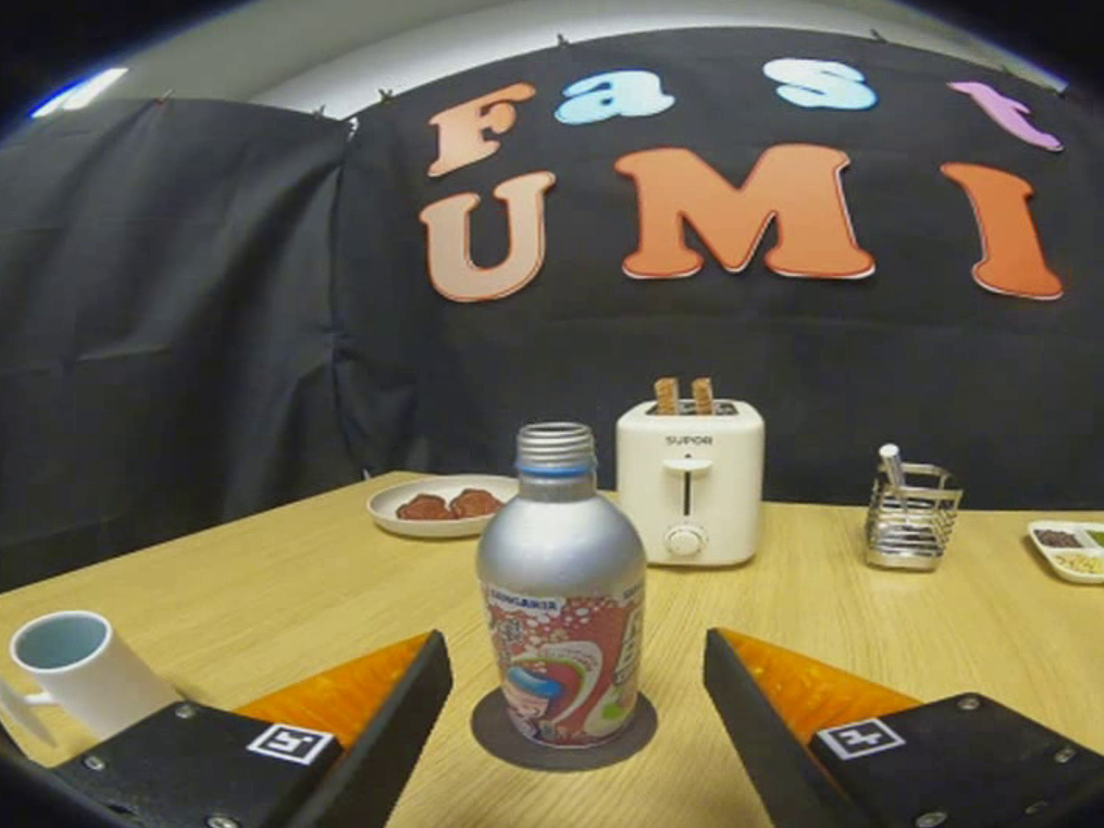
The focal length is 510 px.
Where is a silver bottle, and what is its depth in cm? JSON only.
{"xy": [562, 594], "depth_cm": 18.8}
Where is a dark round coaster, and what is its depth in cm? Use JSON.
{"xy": [557, 755], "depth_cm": 21.4}
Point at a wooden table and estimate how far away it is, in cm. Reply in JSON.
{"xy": [951, 633], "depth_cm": 27.1}
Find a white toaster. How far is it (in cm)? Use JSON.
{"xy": [689, 479], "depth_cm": 42.3}
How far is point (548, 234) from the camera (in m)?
0.745
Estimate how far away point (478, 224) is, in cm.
79.7
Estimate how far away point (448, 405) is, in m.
0.947
